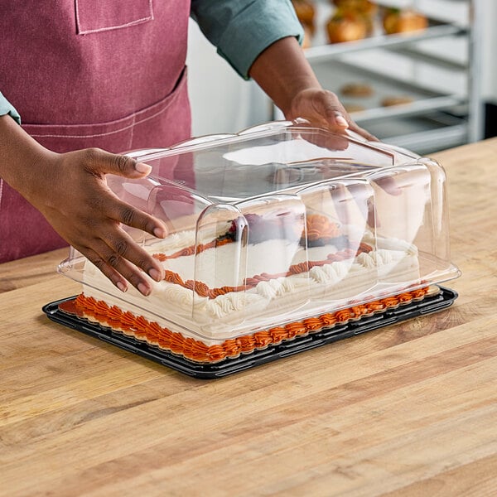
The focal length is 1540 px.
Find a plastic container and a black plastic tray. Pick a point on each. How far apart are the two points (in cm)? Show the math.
Plastic container: pixel (277, 237), depth ≈ 162.7 cm
Black plastic tray: pixel (254, 356), depth ≈ 160.7 cm
Difference in the image plane ≈ 12.7 cm
Depth difference = 162.7 - 160.7 = 2.0 cm
Distance = sqrt(difference in the image plane^2 + depth difference^2) = sqrt(12.7^2 + 2.0^2) = 12.9 cm
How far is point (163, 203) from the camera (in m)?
1.658
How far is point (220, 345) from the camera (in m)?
1.599
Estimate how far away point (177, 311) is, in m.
1.617
